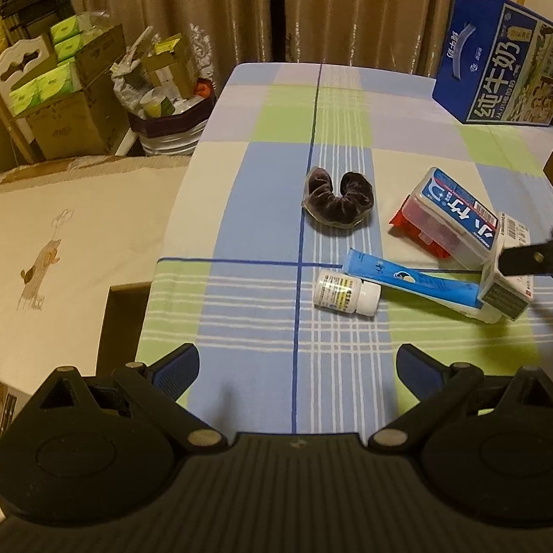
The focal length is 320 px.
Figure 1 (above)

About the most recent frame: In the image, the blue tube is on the right.
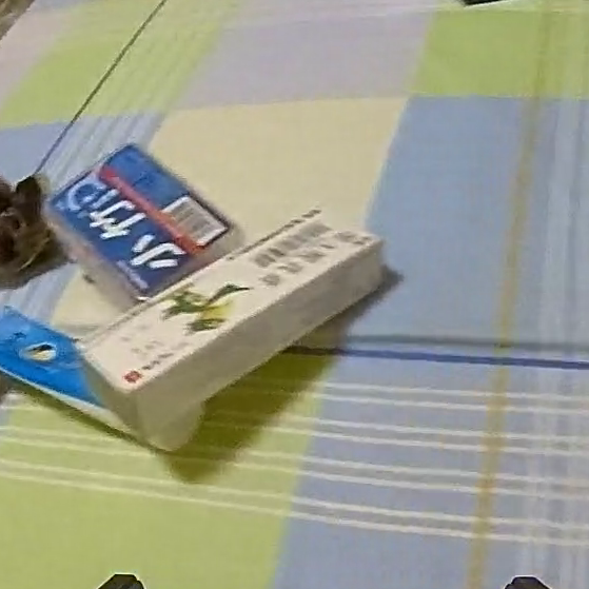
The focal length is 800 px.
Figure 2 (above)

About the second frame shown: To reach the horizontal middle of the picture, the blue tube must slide right.
